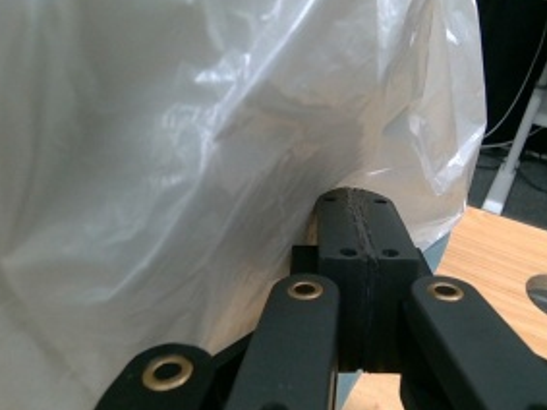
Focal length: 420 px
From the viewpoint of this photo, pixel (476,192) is 1506 millimetres away.
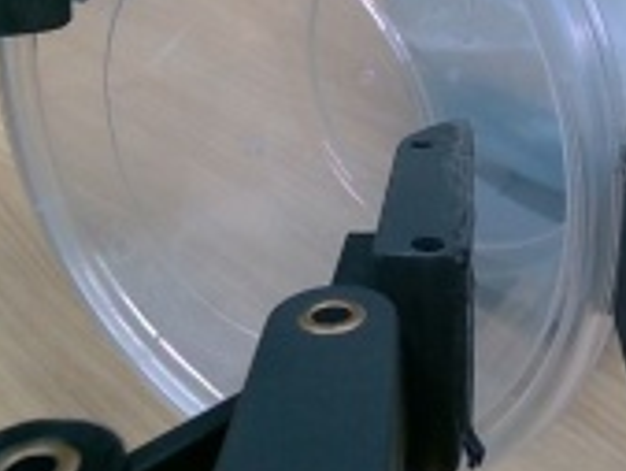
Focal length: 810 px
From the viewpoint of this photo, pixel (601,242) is 100 millimetres away.
